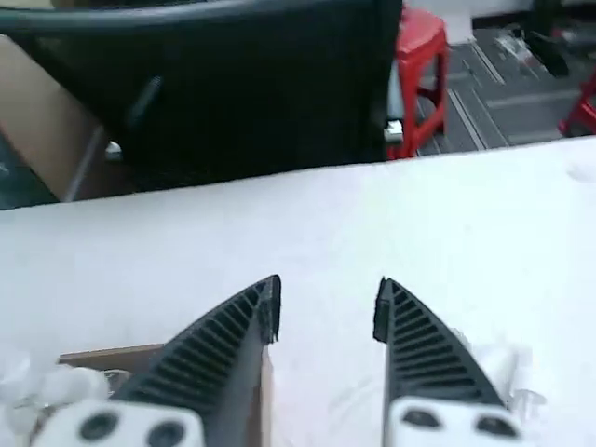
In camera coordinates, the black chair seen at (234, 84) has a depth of 53.0 centimeters.
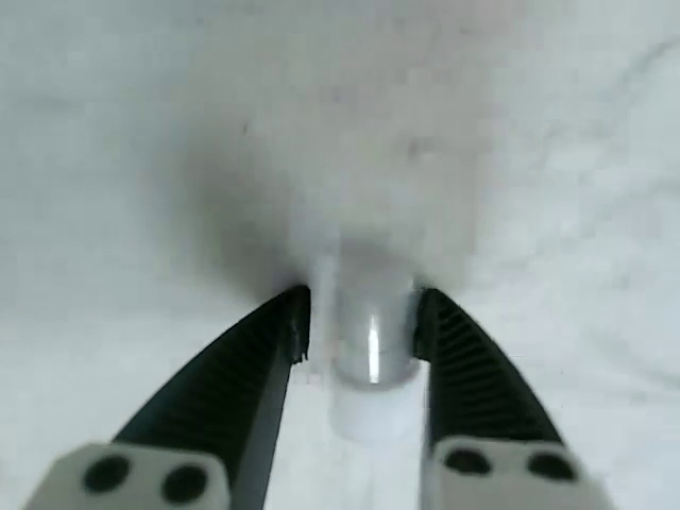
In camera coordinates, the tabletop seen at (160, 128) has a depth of 12.6 centimeters.
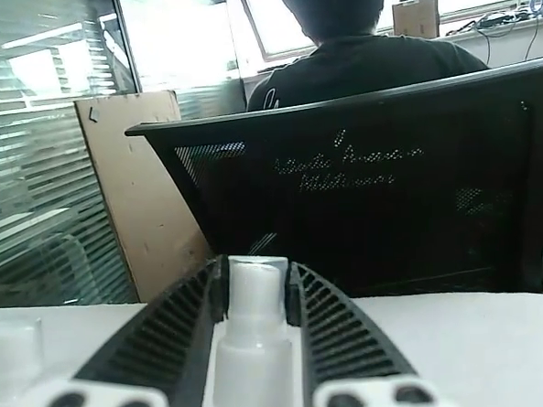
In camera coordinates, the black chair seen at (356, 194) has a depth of 50.0 centimeters.
